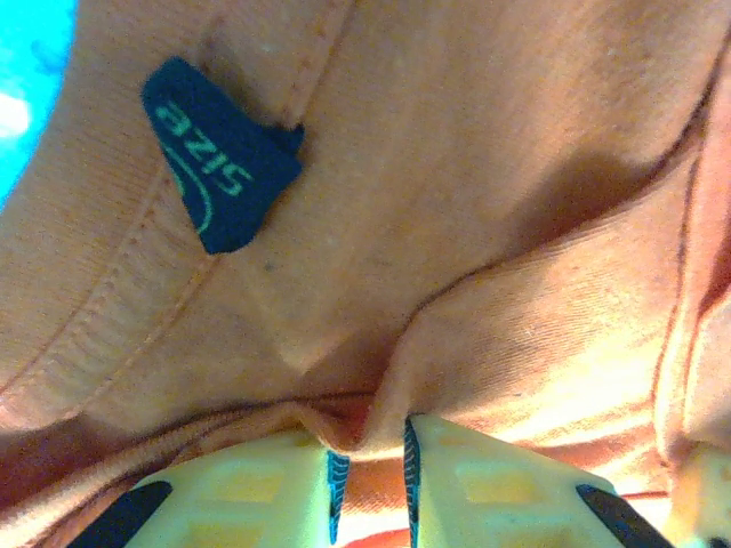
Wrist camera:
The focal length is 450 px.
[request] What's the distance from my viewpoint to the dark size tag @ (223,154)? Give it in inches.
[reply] It's roughly 1.9 inches from the lens.
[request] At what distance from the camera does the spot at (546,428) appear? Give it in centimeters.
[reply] I'd estimate 9.6 centimeters.
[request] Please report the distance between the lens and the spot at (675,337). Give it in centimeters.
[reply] The spot at (675,337) sits about 8.6 centimeters away.
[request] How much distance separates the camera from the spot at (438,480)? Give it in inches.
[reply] 2.5 inches or so.
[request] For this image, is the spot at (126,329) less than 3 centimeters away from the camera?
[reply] no
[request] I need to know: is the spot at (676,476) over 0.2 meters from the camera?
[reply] no
